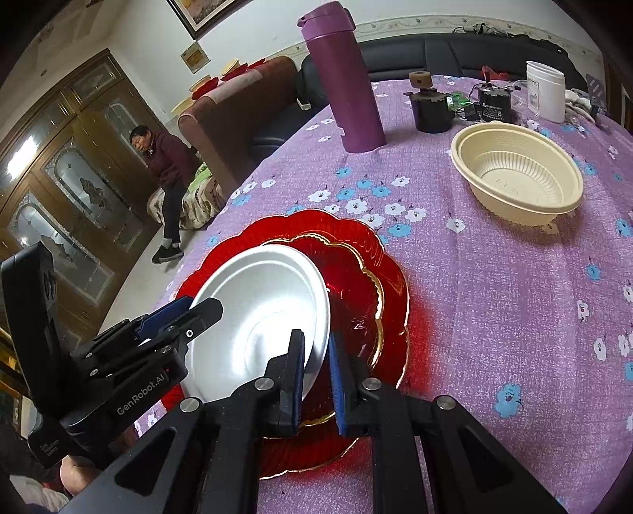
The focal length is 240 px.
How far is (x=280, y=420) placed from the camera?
0.07 meters

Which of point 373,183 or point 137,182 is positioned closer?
point 373,183

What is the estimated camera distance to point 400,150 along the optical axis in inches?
11.06

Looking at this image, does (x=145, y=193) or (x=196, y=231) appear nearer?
(x=196, y=231)

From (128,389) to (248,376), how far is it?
0.10 metres

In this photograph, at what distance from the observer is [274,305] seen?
180 mm

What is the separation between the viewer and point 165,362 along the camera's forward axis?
10.0 centimetres

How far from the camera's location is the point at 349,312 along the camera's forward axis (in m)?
0.17

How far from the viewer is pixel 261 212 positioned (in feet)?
1.01

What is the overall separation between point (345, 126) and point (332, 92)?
5.2cm

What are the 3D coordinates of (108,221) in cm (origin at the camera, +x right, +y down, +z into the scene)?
(-240.9, -60.5, 207.0)

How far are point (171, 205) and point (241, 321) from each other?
2072 millimetres

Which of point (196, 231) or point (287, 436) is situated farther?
point (196, 231)

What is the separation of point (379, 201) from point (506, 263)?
0.474 feet

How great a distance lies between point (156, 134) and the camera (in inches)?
57.49

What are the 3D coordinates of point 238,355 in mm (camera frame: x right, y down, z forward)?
(-58, 65, 178)

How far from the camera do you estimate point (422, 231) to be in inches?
7.98
